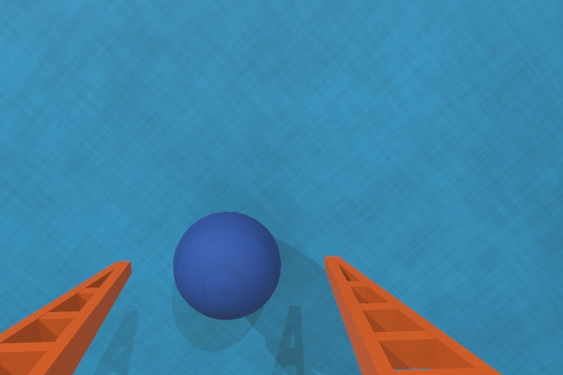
Within 5 centimetres, is the end effector aimed at the surface at (468, 307)? Reply YES or NO.
NO.
teleop check: sideways distance from claw to the surface at (115, 314)? In centimetres, please.
6 centimetres to the left.
What's the forward offset of the surface at (468, 307) from the fingertips along the tool axis? In centimetres, please.
3 centimetres.
Along the tool's pointing axis, how far past the tip is the surface at (115, 314)? In centimetres, please.
4 centimetres.
What depth does the camera see the ball at? In centimetres, please.
14 centimetres.
